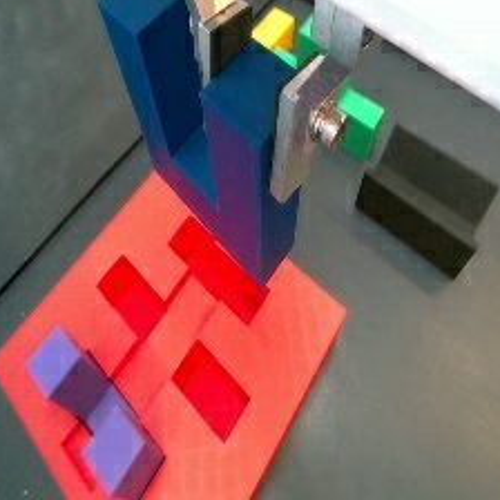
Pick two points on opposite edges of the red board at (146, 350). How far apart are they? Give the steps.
Physical size ≈ 22.8 cm
Edge pixels: (63, 279), (272, 458)
Size in pixels = √((272 - 63)² + (458 - 279)²) = 275 px
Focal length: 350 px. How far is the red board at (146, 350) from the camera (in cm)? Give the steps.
Distance from the camera = focal length · physical size / size in pixels = 350 · 22.8 / 275 = 29.0 cm
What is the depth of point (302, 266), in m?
0.39
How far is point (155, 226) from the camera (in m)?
0.36
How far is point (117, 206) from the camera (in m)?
0.44
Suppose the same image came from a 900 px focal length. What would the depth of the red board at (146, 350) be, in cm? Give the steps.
Distance from the camera = focal length · physical size / size in pixels = 900 · 22.8 / 275 = 74.6 cm
